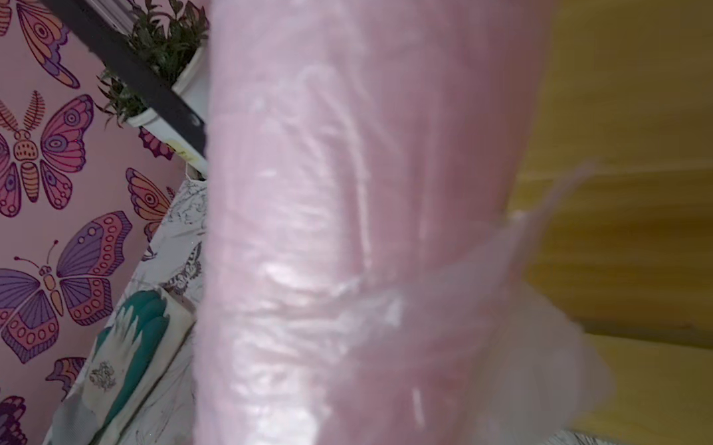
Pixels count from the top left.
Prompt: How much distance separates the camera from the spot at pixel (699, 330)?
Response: About 27 centimeters from the camera.

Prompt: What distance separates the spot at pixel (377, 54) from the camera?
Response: Looks like 5 centimeters.

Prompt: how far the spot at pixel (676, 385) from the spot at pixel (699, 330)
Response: Approximately 3 centimeters.

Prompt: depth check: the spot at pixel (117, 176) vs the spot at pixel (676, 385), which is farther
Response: I think the spot at pixel (117, 176).

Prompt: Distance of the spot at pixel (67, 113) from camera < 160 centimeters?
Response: Yes.

